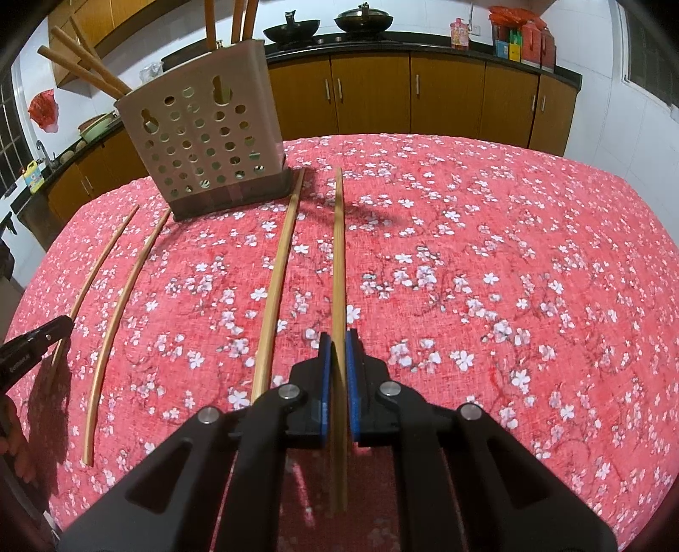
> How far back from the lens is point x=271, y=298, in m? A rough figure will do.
0.15 m
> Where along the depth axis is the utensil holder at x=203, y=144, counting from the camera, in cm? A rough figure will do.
17 cm
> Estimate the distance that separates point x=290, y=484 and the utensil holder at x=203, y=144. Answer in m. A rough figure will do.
0.24 m
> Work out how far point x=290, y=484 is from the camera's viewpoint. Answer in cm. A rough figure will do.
9 cm
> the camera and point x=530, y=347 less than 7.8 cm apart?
no
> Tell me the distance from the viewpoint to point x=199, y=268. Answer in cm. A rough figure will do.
18 cm
